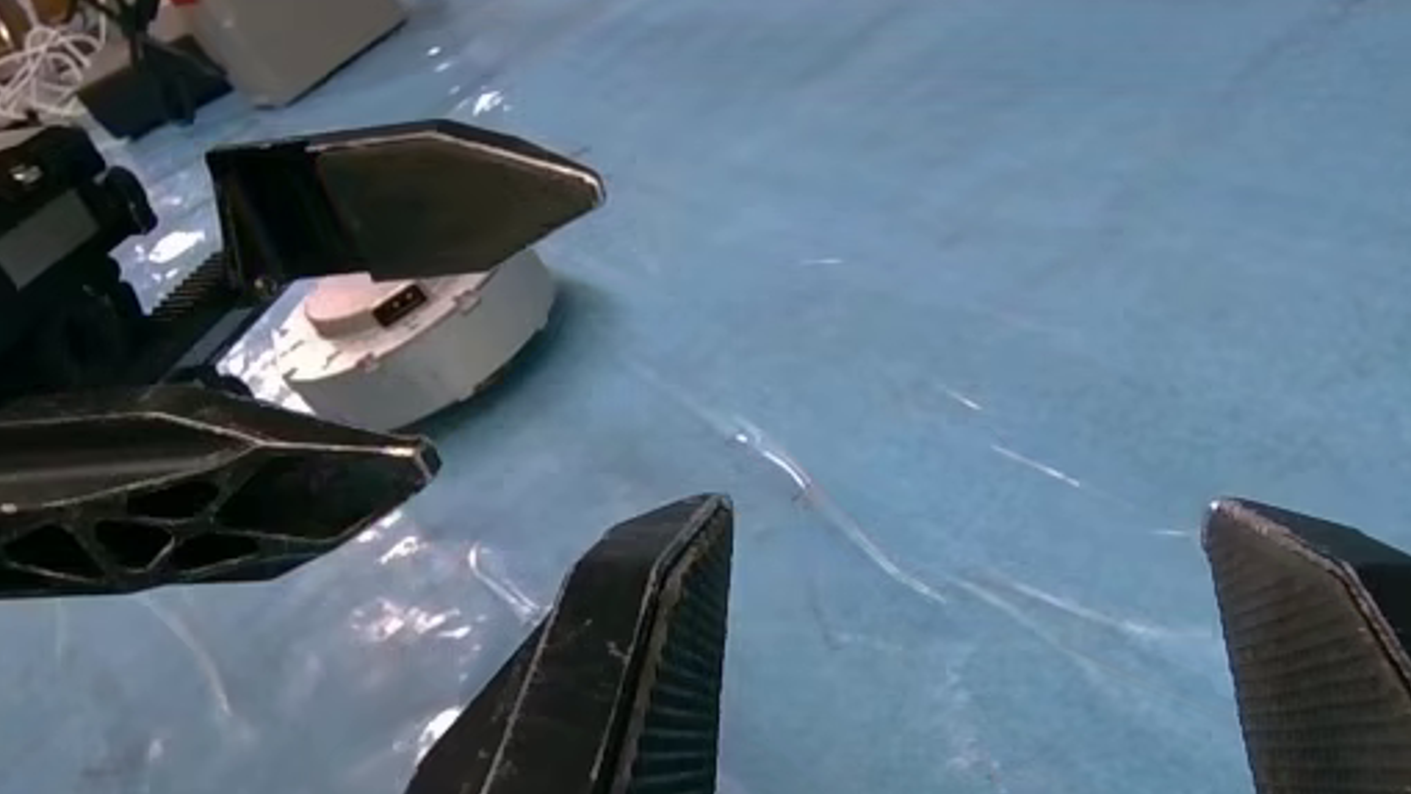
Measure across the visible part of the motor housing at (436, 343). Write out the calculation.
True span ~ 8.4 cm
Endpoints: (275, 366), (544, 328)
Span in pixels = sqrt((544 - 275)**2 + (366 - 328)**2) = 272 px
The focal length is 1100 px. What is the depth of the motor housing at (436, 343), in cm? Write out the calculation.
Depth = focal length * true span / span in pixels = 1100 * 8.4 / 272 = 34.0 cm
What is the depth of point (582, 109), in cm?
52.9
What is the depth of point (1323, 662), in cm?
8.0
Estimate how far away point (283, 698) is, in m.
0.28
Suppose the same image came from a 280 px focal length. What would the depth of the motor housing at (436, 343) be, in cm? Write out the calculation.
Depth = focal length * true span / span in pixels = 280 * 8.4 / 272 = 8.6 cm
